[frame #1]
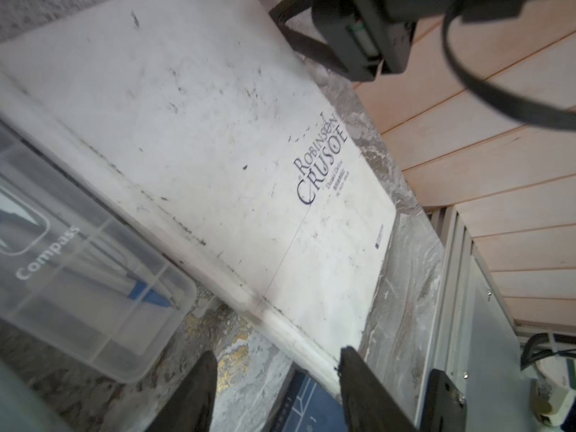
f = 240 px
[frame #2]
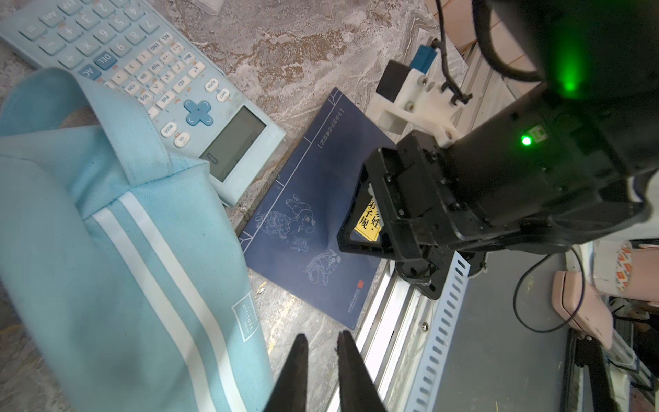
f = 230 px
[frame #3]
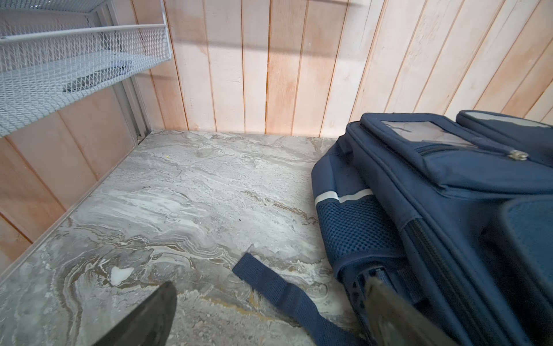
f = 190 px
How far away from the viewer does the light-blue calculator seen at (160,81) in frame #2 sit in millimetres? It's roughly 165 mm from the lens.
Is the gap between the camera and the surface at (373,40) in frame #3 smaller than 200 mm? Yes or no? no
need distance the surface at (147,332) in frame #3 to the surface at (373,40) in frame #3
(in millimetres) Roughly 492 mm.
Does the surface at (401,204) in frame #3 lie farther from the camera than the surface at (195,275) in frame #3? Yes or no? no
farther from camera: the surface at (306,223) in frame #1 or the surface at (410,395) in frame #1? The surface at (410,395) in frame #1 is more distant.
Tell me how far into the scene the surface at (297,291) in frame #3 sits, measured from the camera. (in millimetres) Roughly 185 mm.
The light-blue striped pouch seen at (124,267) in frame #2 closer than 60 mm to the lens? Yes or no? no
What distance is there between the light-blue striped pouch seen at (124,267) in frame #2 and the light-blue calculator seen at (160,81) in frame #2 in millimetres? That's roughly 123 mm.
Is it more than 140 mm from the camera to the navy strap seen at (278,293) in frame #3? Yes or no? yes
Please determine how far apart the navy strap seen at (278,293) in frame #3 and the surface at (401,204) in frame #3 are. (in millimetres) About 134 mm.
